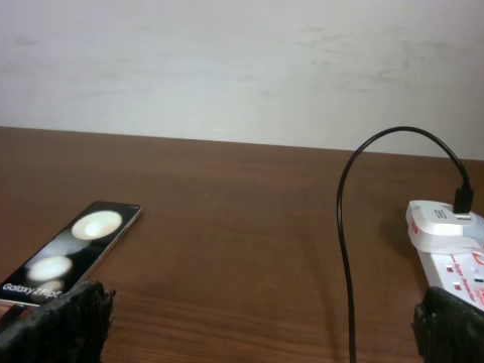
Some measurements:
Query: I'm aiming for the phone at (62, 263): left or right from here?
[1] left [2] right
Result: [1]
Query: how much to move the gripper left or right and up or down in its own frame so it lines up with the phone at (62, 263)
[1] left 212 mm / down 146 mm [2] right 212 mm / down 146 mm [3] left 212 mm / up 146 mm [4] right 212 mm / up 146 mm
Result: [1]
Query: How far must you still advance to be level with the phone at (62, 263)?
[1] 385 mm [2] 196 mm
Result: [2]
